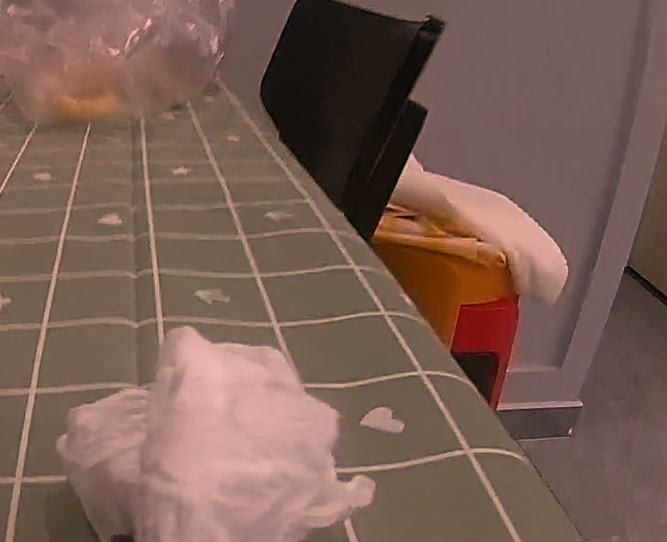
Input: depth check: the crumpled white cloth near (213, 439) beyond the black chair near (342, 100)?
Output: no
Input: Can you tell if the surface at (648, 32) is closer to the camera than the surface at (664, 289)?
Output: yes
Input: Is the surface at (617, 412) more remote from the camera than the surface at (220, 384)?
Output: yes
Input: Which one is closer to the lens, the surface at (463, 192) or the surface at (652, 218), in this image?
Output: surface at (463, 192)
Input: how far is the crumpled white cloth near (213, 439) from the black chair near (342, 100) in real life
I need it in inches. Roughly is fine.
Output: 20
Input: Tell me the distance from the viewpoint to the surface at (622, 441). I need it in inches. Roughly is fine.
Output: 61
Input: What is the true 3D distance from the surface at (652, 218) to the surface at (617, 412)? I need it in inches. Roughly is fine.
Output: 45
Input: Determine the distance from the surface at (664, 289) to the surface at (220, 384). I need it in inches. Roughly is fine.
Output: 105
